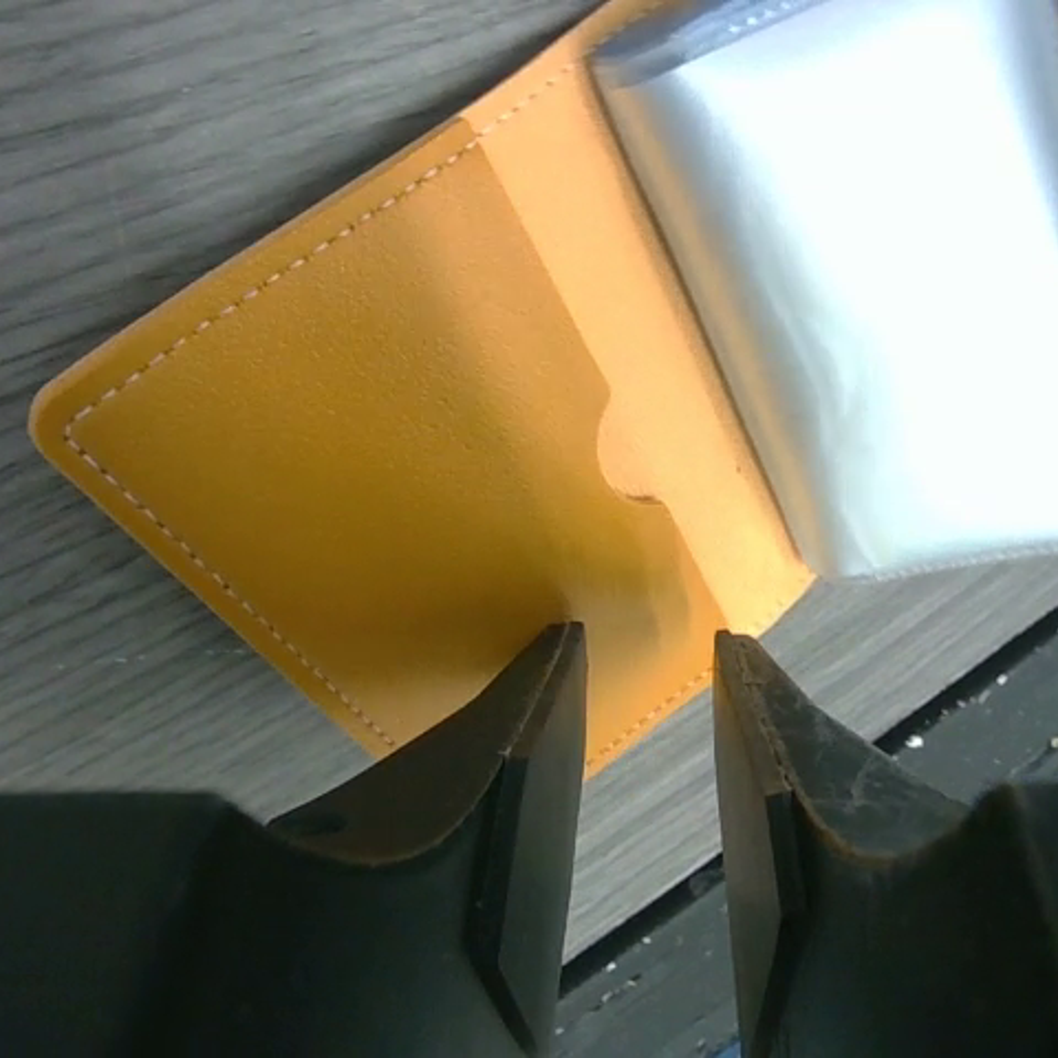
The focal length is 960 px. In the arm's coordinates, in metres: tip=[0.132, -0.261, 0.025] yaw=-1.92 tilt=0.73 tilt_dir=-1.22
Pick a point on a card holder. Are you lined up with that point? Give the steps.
Card holder: at (404, 435)
Spot straight below the gripper: (618, 631)
Error right in the image ≈ -0.031 m
Error up in the image ≈ 0.040 m
Image right, in the arm's axes = (cos(yaw), sin(yaw)) = (cos(-1.92), sin(-1.92)) = (-0.342, -0.940)
Image up, in the arm's axes = (-sin(yaw), cos(yaw)) = (0.940, -0.342)
Move = error right × image right + error up × image up = -0.031 × (-0.342, -0.940) + 0.040 × (0.940, -0.342) = (0.048, 0.015) m
Goal = tip + move = (0.132, -0.261) + (0.048, 0.015) = (0.180, -0.246) m
Distance to move = √(0.048² + 0.015²) = 0.050 m
Lined up (within 0.02 m)? 0.050 ≥ 0.02, so no
